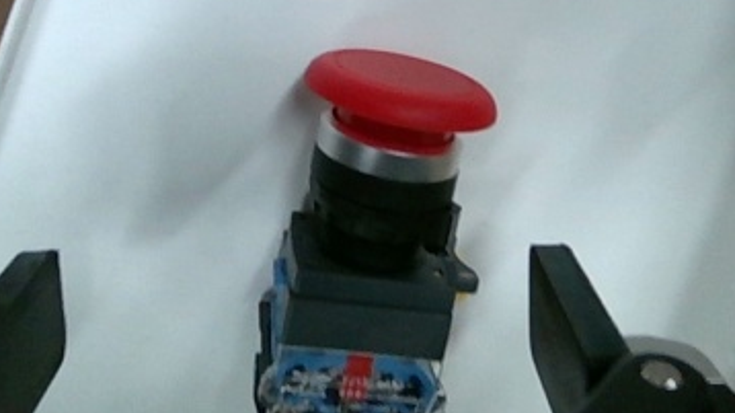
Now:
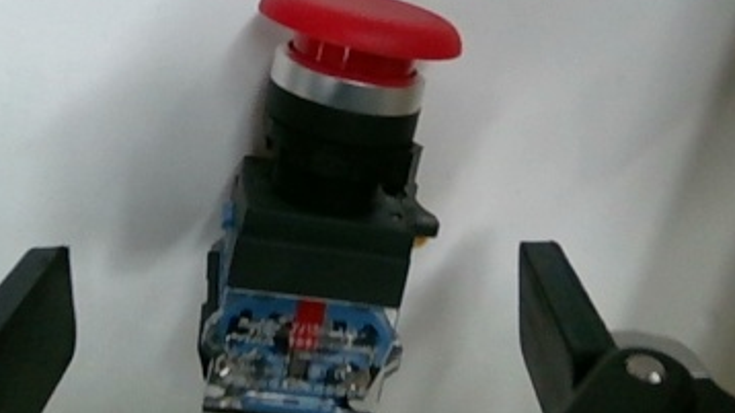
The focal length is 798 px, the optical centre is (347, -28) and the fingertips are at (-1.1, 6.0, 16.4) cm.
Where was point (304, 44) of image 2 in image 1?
[347, 116]
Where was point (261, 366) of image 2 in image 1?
out of view
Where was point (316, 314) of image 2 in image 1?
[364, 368]
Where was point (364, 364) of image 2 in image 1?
out of view
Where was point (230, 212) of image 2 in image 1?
[281, 270]
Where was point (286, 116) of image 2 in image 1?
[332, 183]
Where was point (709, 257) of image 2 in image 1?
out of view
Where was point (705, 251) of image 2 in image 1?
out of view
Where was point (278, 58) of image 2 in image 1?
[323, 125]
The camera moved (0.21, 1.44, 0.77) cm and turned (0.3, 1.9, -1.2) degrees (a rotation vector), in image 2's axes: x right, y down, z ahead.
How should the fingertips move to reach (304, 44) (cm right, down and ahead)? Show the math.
Match in image 1: (347, 116)
Lens distortion: small
Without the rotation = (347, 116) rotated by (-0.3, -1.9, 1.2) degrees = (317, 120)
Parallax in y = 120 - 44 = 76 px
Pixels from centre = 120 - (-28) = 148 px
Depth = (focal length · move down - pixels from centre · move ahead) / parallax = (798 · 1.44 - 148 · 0.77) / 76 = (1149.12 - 113.96) / 76 = 1035.16 / 76 = 13.6 cm
Right of the camera = (x - centre x) · depth / focal length = (304 - 347) · 13.6 / 798 = -0.7 cm
Down from the camera = (y - centre y) · depth / focal length = (44 - (-28)) · 13.6 / 798 = 1.2 cm
Offset = (right, down, depth) - fingertips = (-0.7, 1.2, 13.6) - (-1.1, 6.0, 16.4) = (0.4, -4.8, -2.8) cm
Would closing now pinch that exact spot? no
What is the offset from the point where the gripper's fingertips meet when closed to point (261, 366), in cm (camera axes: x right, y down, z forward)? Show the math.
Match in image 1: out of view, so can't triangulate
Depth by eye ≈ 14.4 cm
Right of the camera = (x - centre x) · depth / focal length = (261 - 347) · 14.4 / 798 = -1.6 cm
Down from the camera = (y - centre y) · depth / focal length = (366 - (-28)) · 14.4 / 798 = 7.1 cm
Offset = (right, down, depth) - fingertips = (-1.6, 7.1, 14.4) - (-1.1, 6.0, 16.4) = (-0.5, 1.1, -2.0) cm
Would closing now pinch that exact spot? yes
